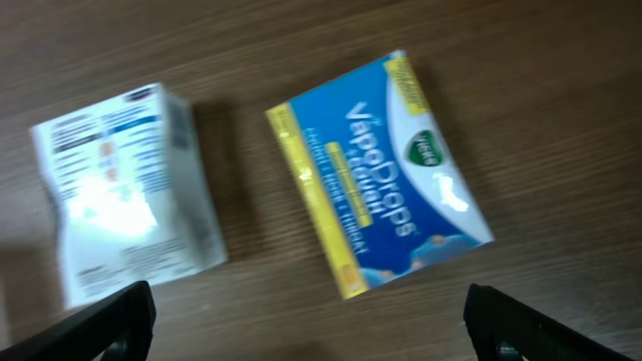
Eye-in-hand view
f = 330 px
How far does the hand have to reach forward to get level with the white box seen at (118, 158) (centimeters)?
roughly 9.0 centimeters
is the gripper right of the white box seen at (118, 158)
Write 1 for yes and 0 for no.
1
